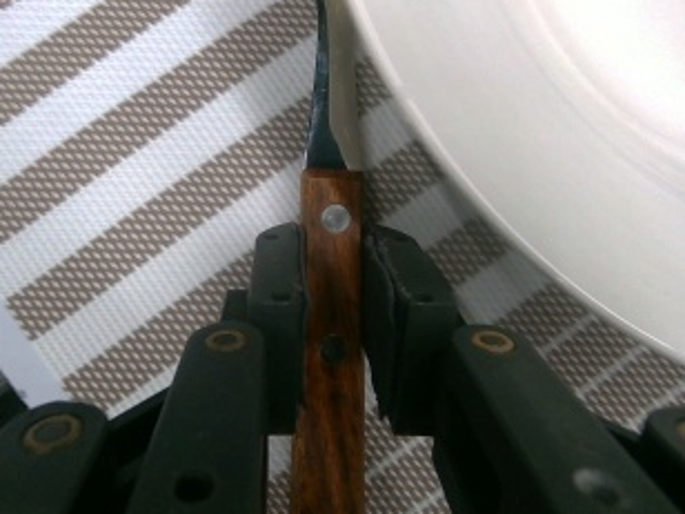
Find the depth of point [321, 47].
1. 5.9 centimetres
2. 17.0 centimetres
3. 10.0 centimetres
3.
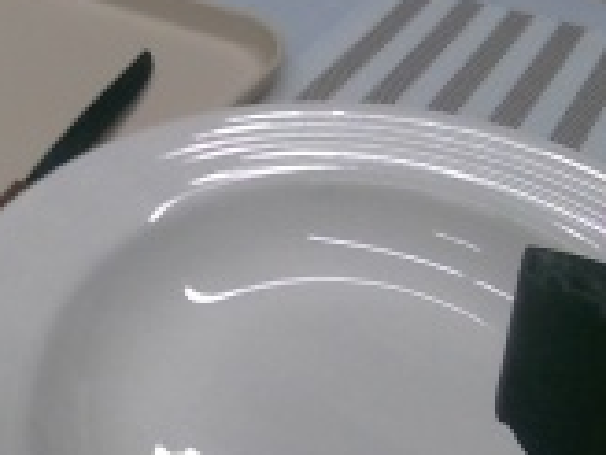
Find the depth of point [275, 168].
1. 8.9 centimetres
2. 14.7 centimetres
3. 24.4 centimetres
3.
